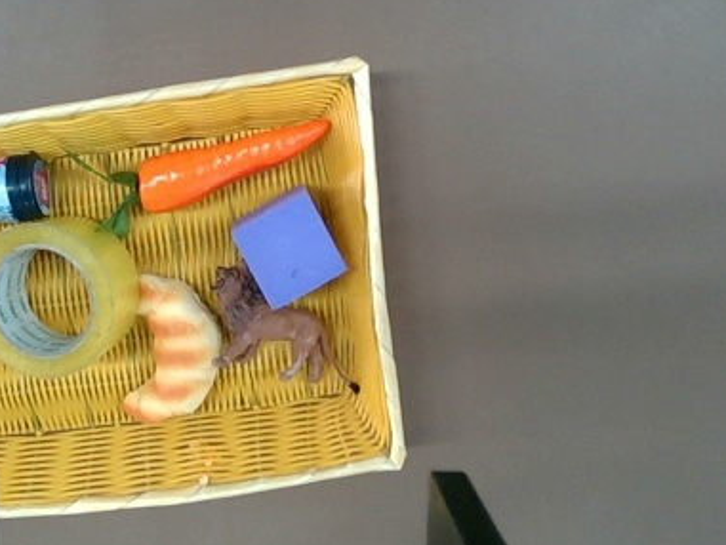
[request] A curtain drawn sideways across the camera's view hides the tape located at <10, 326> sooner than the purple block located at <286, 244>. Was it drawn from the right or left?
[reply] left
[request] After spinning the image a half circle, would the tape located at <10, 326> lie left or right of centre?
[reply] right
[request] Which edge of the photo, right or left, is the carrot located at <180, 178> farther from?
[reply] right
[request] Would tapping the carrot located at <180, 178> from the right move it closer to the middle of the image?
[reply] no
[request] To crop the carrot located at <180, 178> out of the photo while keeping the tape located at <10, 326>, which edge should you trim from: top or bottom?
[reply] top
